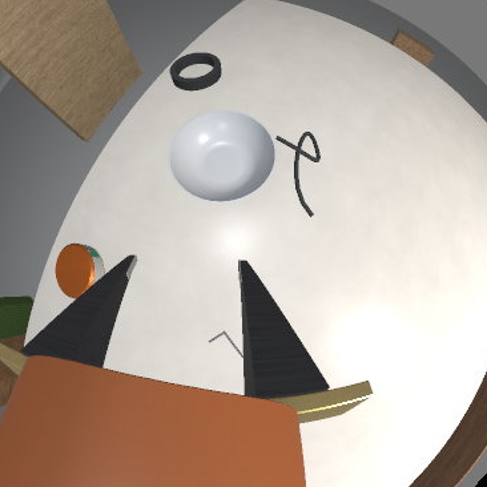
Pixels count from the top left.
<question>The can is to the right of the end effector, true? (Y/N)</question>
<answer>N.</answer>
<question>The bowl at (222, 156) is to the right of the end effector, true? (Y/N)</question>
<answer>Y.</answer>
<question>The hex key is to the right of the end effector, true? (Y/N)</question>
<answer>Y.</answer>
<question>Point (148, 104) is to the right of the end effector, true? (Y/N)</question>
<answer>N.</answer>
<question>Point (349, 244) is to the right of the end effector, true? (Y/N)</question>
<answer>Y.</answer>
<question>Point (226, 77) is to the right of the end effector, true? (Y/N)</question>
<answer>Y.</answer>
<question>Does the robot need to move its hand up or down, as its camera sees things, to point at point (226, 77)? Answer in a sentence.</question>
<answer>In the wrist camera frame, the gripper points at point (226, 77) by going up.</answer>
